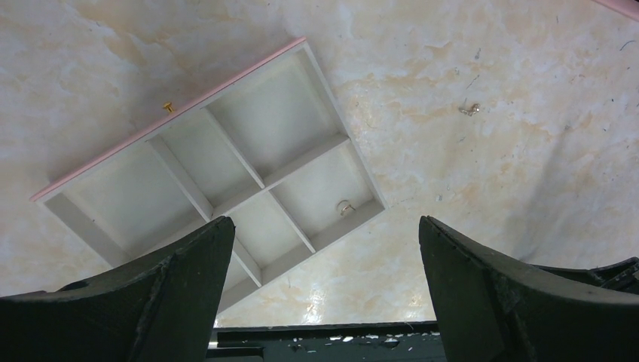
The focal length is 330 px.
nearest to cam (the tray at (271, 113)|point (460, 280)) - Point (460, 280).
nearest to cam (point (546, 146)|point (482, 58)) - Point (482, 58).
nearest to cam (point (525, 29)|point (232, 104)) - Point (232, 104).
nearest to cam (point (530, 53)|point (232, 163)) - Point (232, 163).
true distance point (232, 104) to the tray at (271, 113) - 1.2 inches.
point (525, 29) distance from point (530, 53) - 1.0 inches.
